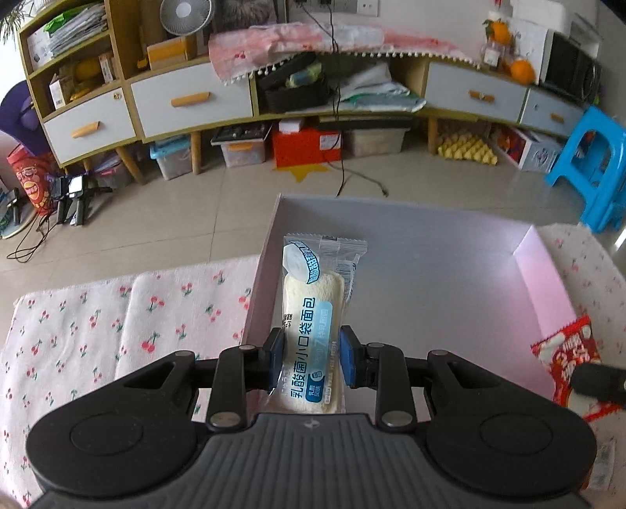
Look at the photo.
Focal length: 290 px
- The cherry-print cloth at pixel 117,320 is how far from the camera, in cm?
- 20.7 centimetres.
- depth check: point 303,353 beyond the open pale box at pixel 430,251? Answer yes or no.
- No.
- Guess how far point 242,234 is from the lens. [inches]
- 29.1 inches.
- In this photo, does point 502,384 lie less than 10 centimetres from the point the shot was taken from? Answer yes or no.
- Yes.
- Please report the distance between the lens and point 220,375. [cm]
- 8.1 centimetres.
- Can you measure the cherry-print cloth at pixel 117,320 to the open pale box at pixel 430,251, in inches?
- 11.1 inches.
